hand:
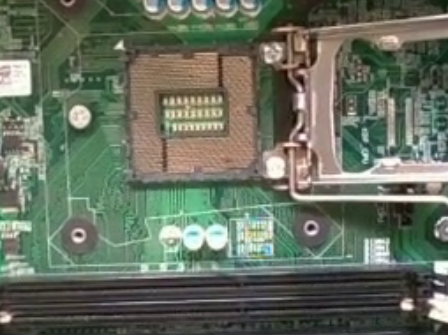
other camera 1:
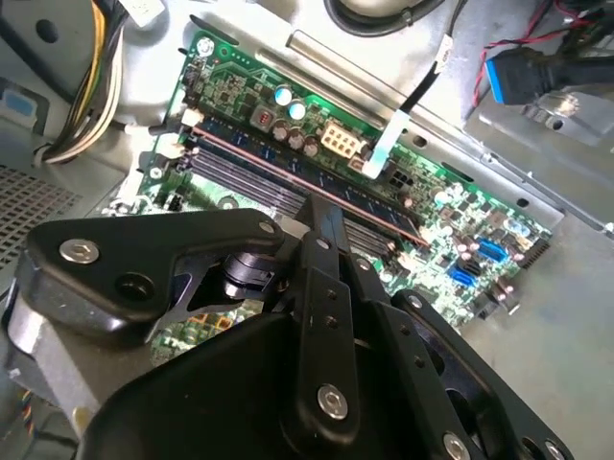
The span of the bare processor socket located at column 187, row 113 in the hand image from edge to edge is 4.0 cm.
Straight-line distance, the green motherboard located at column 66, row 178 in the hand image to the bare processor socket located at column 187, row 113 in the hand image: 4.4 cm.
